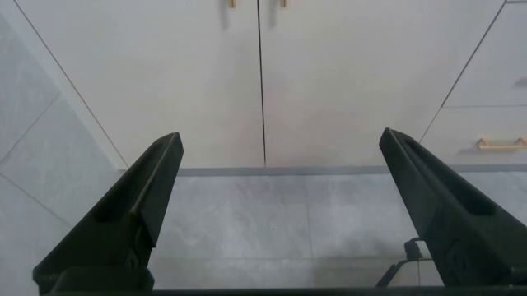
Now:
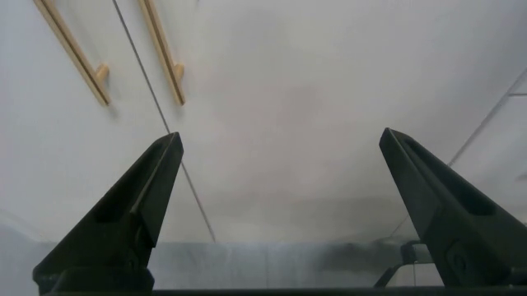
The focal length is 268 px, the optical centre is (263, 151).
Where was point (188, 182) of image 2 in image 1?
[255, 89]
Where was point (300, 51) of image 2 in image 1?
out of view
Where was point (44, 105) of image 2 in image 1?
[181, 11]
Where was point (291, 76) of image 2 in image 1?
out of view
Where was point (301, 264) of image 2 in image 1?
[322, 188]
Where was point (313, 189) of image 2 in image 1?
[345, 98]
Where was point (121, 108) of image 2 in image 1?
[231, 16]
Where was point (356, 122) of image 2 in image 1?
[383, 32]
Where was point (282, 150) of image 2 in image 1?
[330, 56]
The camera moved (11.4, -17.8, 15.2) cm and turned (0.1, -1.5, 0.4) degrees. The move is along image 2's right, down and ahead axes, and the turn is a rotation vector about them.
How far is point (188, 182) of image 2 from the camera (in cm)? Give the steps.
Same point in image 1: (255, 89)
Lens distortion: small
Corrected for the turn = (255, 89) rotated by (-0.1, 1.5, -0.4) degrees = (262, 90)
Shift in y = 90 - 182 = -92 px
Pixels from centre = 90 - 151 = -61 px
Depth = (focal length × move down - pixels from centre × move ahead) / shift = (268 × (-17.8) - (-61) × 15.2) / (-92) = (-4770.4 - (-927.2)) / (-92) = -3843.2 / (-92) = 41.8 cm
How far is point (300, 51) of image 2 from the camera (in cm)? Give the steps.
Same point in image 1: out of view, so can't triangulate
Depth by eye ≈ 24.1 cm
